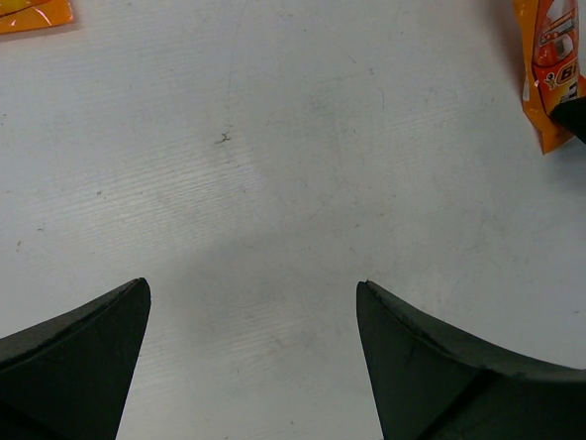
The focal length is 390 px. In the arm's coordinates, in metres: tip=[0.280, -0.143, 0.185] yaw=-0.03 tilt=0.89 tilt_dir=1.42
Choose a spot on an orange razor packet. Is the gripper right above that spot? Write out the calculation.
Orange razor packet: at (549, 22)
Where the gripper would land: (232, 261)
Gap right in the image ≈ 0.254 m
Gap up in the image ≈ 0.197 m
Image right, in the arm's axes = (cos(yaw), sin(yaw)) = (cos(-0.03), sin(-0.03)) = (1.000, -0.030)
Image up, in the arm's axes = (-sin(yaw), cos(yaw)) = (0.030, 1.000)
Move = gap right × image right + gap up × image up = 0.254 × (1.000, -0.030) + 0.197 × (0.030, 1.000) = (0.260, 0.189) m
Goal = tip + move = (0.280, -0.143) + (0.260, 0.189) = (0.540, 0.046) m
Distance to move = √(0.260² + 0.189²) = 0.321 m
Lined up (within 0.02 m)? 0.321 ≥ 0.02, so no
